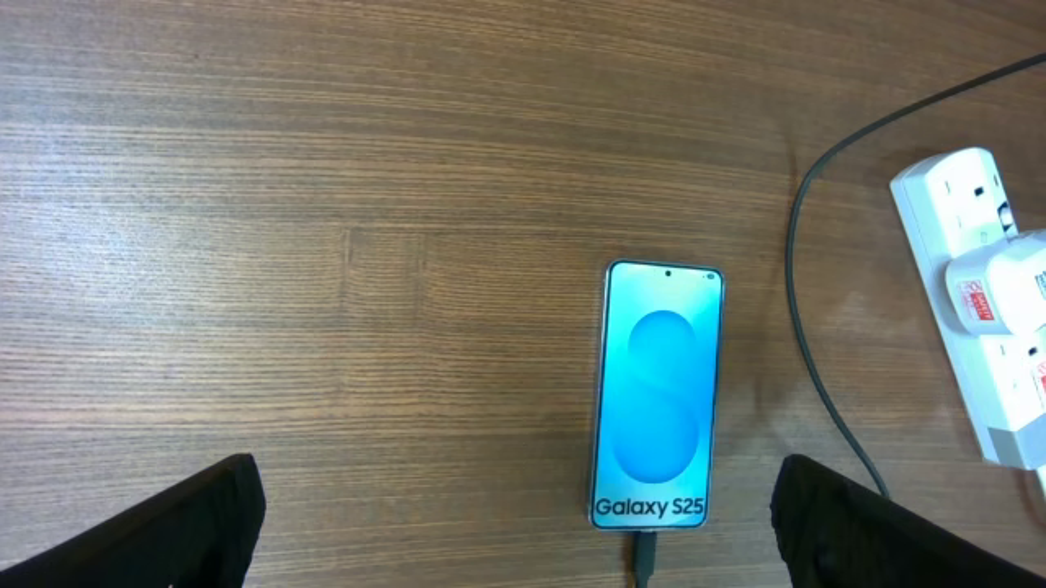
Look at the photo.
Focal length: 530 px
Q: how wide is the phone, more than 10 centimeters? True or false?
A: False
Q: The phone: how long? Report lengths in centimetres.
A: Around 14.5 centimeters
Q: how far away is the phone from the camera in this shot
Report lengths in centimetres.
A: Around 29.1 centimeters
